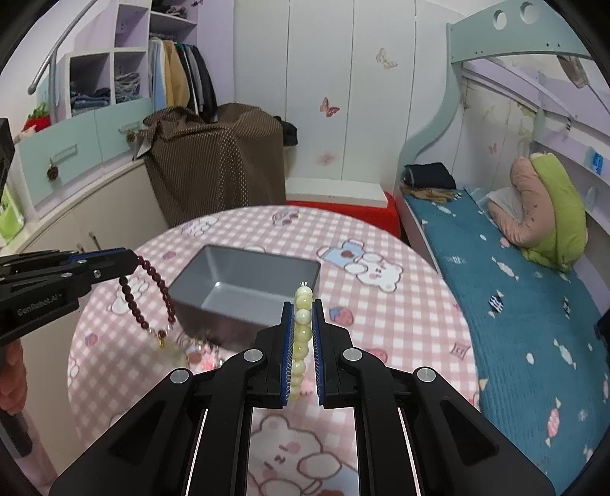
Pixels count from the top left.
Prompt: Which is farther out, the surface at (363, 372) or the surface at (234, 65)?
Response: The surface at (234, 65)

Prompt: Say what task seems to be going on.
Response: Grippers are picking up beaded bracelets beside an open box, perhaps to sort or put them away.

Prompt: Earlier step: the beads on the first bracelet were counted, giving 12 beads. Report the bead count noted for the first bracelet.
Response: 12 beads

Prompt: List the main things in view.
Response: In view are an open grey box, beaded bracelets, black grippers, a covered chair, hanging clothes, shelves, and a bed with pillows.

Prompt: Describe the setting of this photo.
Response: It is a bedroom with a round table under a pink checked cloth, next to a bed with teal bedding.

Prompt: Along the viewing direction, how far away is the surface at (383, 65)? Give it in cm.
Response: About 104.2 centimetres

Prompt: Find which of the surface at (181, 172) and the grey tin box @ (248, 290) lies farther from the camera.
Response: The surface at (181, 172)

